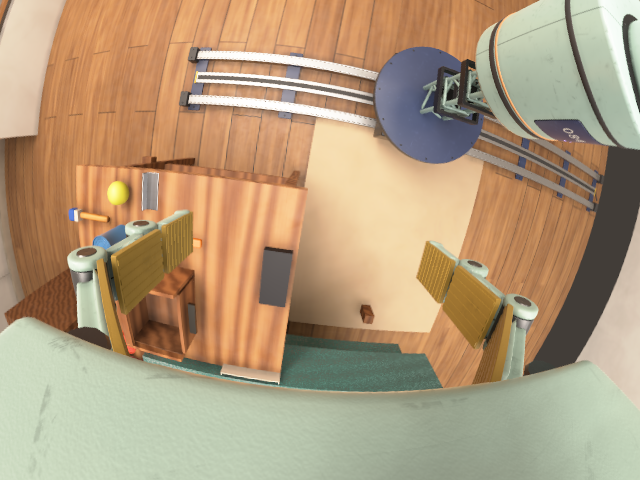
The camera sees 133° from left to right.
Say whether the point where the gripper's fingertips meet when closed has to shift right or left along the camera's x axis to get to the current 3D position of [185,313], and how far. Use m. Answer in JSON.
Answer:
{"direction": "left", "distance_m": 0.284}

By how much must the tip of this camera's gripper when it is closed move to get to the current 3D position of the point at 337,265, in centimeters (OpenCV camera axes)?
(9.6, 12.5, 118.3)

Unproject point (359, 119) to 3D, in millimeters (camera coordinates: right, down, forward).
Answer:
(177, -539, 1140)

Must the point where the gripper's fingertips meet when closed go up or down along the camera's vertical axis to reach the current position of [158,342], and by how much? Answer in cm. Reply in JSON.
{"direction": "down", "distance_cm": 23.8}

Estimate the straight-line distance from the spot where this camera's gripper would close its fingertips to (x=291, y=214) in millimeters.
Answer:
361

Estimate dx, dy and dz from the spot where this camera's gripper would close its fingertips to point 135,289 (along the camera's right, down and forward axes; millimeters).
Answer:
(-87, 21, -83)

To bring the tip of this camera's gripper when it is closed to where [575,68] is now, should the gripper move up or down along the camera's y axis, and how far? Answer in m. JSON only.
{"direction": "up", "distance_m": 0.241}

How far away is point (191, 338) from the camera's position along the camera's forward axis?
581 millimetres

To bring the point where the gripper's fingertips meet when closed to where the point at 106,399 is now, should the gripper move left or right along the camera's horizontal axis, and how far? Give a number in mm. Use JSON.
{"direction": "left", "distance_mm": 16}

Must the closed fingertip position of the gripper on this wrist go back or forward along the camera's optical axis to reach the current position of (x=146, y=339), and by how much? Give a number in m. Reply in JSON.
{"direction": "forward", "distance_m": 0.337}

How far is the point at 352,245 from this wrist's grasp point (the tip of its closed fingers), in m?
1.165

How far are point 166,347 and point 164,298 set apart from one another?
121 mm

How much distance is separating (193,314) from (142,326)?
0.182 m

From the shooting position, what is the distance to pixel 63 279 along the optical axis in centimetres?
118.2

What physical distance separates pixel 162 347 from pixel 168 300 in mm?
117

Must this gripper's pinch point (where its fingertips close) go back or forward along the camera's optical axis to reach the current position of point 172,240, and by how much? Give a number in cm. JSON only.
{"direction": "back", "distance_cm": 4.3}

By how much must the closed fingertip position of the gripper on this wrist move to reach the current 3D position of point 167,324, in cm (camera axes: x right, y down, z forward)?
(-38.6, 21.4, 41.1)

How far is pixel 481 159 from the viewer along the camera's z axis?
1213 mm

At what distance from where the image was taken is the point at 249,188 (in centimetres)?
53.2

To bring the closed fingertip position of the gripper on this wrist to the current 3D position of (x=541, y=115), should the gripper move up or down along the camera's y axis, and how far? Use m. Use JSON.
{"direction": "up", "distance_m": 0.225}
